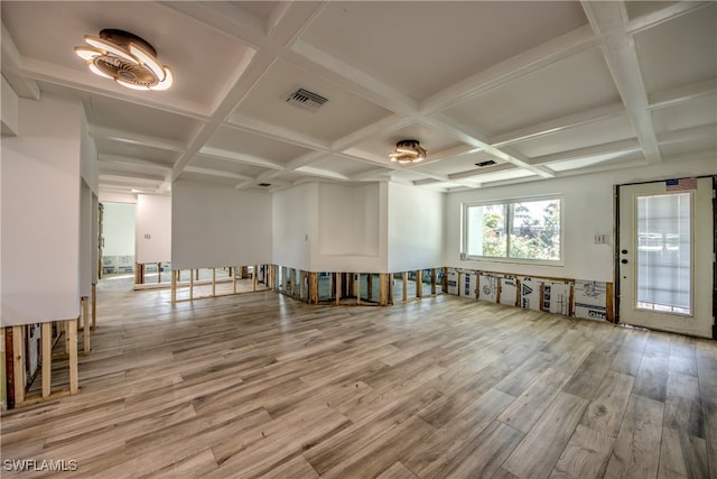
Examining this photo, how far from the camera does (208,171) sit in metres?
5.04

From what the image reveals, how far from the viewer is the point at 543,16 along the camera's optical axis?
1.58m

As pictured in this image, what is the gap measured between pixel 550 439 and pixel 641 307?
4.06m

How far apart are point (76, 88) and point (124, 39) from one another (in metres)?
0.91

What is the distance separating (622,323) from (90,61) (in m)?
7.28

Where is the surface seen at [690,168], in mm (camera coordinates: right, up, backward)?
(4929, 1047, -4008)

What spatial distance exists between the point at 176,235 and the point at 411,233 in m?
5.21

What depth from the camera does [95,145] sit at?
3637 millimetres

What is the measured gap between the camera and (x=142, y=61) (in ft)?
5.77

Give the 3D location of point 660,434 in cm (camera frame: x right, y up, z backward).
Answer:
(223, -144, -200)

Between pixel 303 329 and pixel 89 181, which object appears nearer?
pixel 89 181

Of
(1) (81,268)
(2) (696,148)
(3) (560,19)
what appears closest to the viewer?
(3) (560,19)

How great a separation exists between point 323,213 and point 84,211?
3.72 m

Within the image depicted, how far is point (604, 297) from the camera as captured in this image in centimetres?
474

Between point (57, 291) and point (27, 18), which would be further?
point (57, 291)

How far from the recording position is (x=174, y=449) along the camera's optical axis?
1.82 meters

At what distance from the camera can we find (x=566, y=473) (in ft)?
5.46

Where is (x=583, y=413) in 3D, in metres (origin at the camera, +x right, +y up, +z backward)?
(1.86, -1.44, -2.23)

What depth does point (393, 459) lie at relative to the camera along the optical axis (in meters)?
1.75

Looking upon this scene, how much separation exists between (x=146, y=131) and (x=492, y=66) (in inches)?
148

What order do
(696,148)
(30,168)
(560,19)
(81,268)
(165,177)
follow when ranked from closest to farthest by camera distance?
1. (560,19)
2. (30,168)
3. (81,268)
4. (696,148)
5. (165,177)

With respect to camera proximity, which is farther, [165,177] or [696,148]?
[165,177]

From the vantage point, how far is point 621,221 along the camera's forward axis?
458cm
